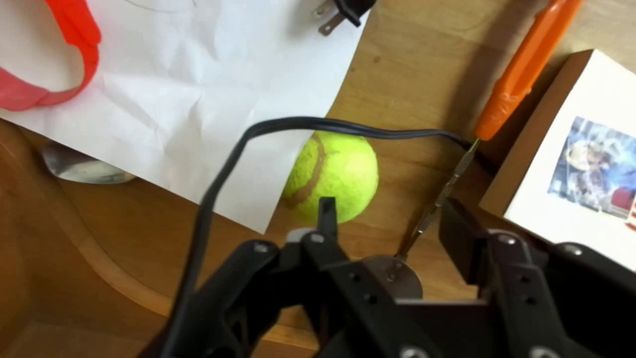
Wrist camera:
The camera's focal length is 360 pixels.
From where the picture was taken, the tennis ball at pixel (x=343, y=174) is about 0.197 metres away.
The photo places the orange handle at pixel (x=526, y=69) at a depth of 0.206 metres.
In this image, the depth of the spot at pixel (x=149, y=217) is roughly 0.291 metres.
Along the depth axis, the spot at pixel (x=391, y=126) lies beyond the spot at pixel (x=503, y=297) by 0.153 metres.
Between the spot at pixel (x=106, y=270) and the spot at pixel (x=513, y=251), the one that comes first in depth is the spot at pixel (x=513, y=251).
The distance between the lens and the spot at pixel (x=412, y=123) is 0.240 metres.
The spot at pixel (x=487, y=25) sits 0.209 metres from the camera.
